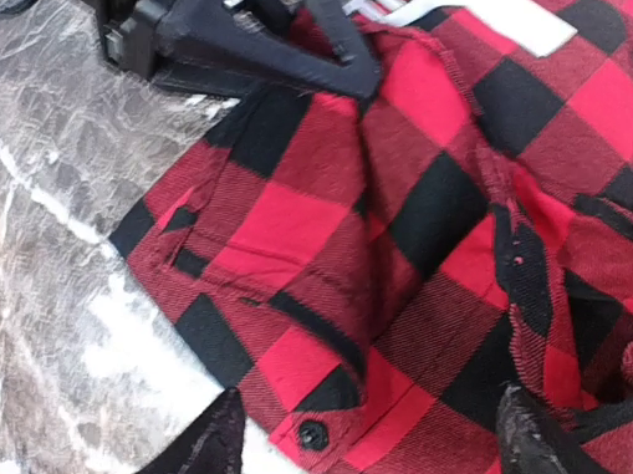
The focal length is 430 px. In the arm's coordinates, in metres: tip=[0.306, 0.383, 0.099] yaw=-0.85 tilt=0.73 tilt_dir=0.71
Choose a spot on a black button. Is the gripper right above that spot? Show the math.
Black button: at (314, 436)
Going straight down, the gripper lands at: (371, 380)
Offset right in the picture ≈ -0.021 m
Offset up in the picture ≈ -0.023 m
Picture right, in the arm's axes = (cos(yaw), sin(yaw)) = (cos(-0.85), sin(-0.85)) = (0.660, -0.751)
Picture up, in the arm's axes = (-sin(yaw), cos(yaw)) = (0.751, 0.660)
Move = offset right × picture right + offset up × picture up = -0.021 × (0.660, -0.751) + (-0.023) × (0.751, 0.660) = (-0.031, 0.001) m
Target = tip + move = (0.306, 0.383) + (-0.031, 0.001) = (0.275, 0.384) m
Distance to move = √((-0.031)² + 0.001²) = 0.031 m
Lined up (within 0.02 m)? 0.031 ≥ 0.02, so no
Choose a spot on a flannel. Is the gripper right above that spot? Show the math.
Flannel: at (524, 218)
Going straight down, the gripper lands at: (371, 380)
Offset right in the picture ≈ 0.057 m
Offset up in the picture ≈ 0.057 m
Picture right, in the arm's axes = (cos(yaw), sin(yaw)) = (cos(-0.85), sin(-0.85)) = (0.660, -0.751)
Picture up, in the arm's axes = (-sin(yaw), cos(yaw)) = (0.751, 0.660)
Move = offset right × picture right + offset up × picture up = 0.057 × (0.660, -0.751) + 0.057 × (0.751, 0.660) = (0.080, -0.005) m
Target = tip + move = (0.306, 0.383) + (0.080, -0.005) = (0.386, 0.378) m
Distance to move = √(0.080² + (-0.005)²) = 0.080 m
Lined up (within 0.02 m)? 0.080 ≥ 0.02, so no
